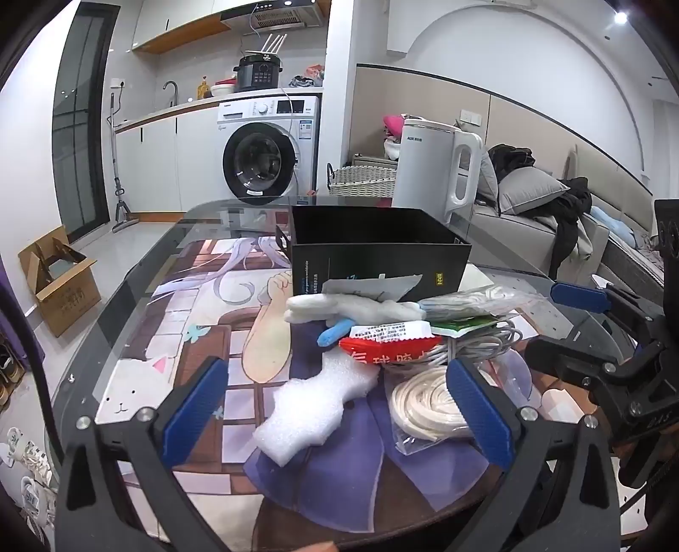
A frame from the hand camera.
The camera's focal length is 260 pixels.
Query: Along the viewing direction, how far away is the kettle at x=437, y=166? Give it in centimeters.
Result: ~47.6 cm
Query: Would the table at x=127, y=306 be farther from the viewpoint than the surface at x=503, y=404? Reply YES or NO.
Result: YES
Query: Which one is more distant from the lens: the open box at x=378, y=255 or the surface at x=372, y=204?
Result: The surface at x=372, y=204
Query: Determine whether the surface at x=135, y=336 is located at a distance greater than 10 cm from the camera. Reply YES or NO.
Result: YES
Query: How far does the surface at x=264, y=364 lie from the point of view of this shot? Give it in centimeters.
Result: ~19.2 cm
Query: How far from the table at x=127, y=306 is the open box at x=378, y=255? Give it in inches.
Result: ~11.1 in
